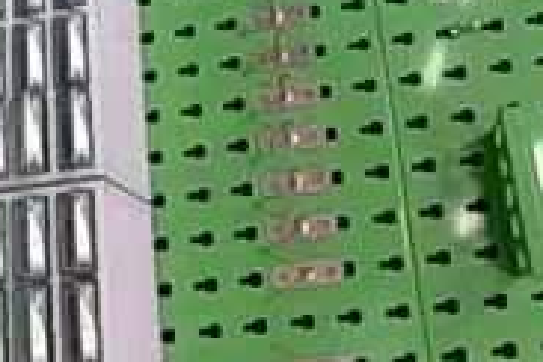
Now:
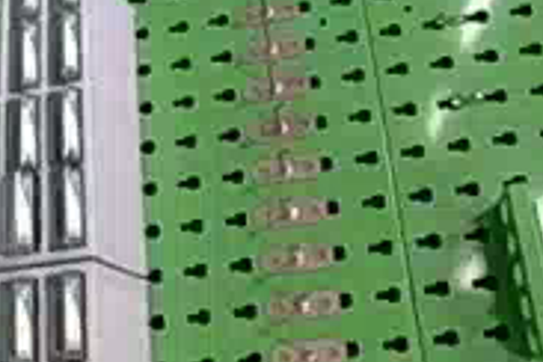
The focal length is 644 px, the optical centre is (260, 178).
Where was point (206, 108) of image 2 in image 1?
[206, 36]
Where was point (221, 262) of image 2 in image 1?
[222, 187]
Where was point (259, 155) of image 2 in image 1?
[260, 83]
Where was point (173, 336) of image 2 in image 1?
[177, 257]
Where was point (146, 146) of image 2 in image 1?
[149, 75]
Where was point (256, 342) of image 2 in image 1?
[257, 262]
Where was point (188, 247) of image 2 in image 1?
[190, 173]
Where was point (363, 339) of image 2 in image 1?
[360, 259]
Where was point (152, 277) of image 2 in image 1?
[156, 202]
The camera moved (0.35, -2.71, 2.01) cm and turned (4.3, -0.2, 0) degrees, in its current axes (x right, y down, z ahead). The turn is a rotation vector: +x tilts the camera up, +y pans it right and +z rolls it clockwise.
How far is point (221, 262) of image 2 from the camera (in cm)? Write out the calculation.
Same point in image 1: (222, 187)
Lens distortion: small
Without the rotation = (222, 187) rotated by (-4.3, 0.2, 0) degrees = (224, 235)
Parallax in y = 235 − 262 = -27 px
Pixels from centre = 235 − 178 = 57 px
Depth = (focal length × move down − pixels from centre × move ahead) ÷ parallax = (644 × (-2.71) − 57 × 2.01) ÷ (-27) = (-1745.24 − 114.57) ÷ (-27) = -1859.81 ÷ (-27) = 68.9 cm
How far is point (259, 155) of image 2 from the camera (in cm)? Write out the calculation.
Same point in image 1: (260, 83)
Lens distortion: small
Without the rotation = (260, 83) rotated by (-4.3, 0.2, 0) degrees = (262, 132)
Parallax in y = 132 − 155 = -23 px
Pixels from centre = 132 − 178 = -46 px
Depth = (focal length × move down − pixels from centre × move ahead) ÷ parallax = (644 × (-2.71) − (-46) × 2.01) ÷ (-23) = (-1745.24 − (-92.46)) ÷ (-23) = -1652.78 ÷ (-23) = 71.9 cm
